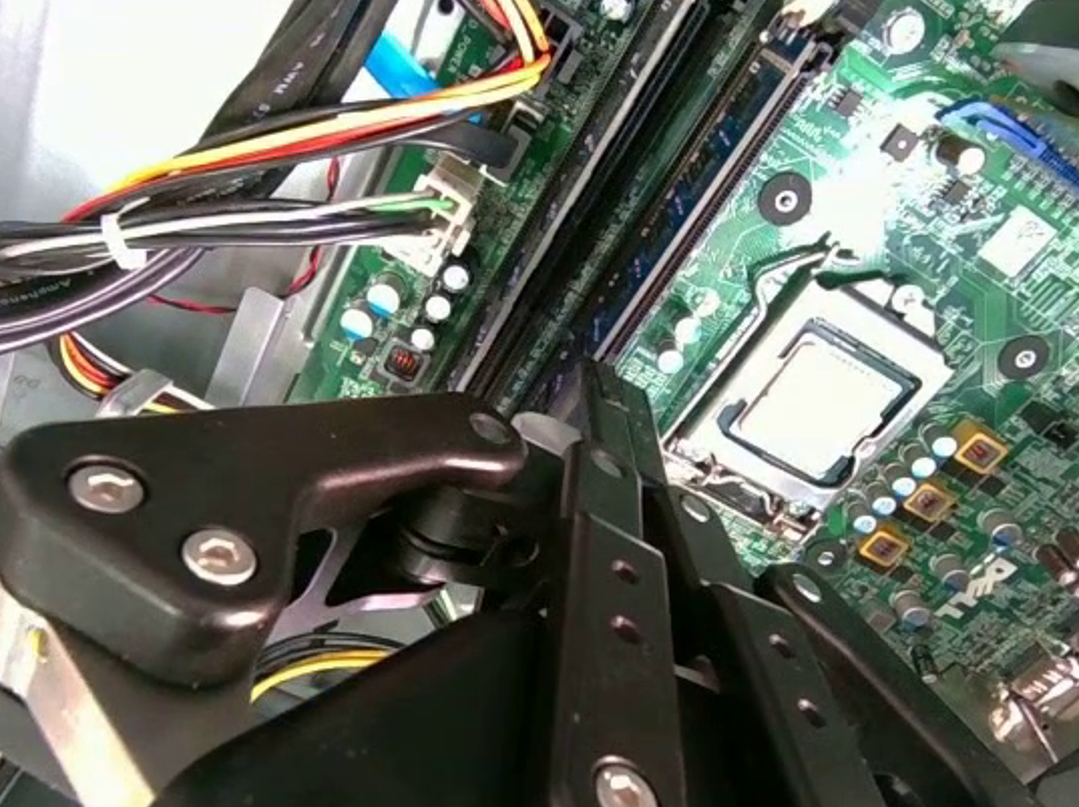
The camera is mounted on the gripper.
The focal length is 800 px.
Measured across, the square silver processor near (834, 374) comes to 2.2 in.
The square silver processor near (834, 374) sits 7.7 in from the camera.
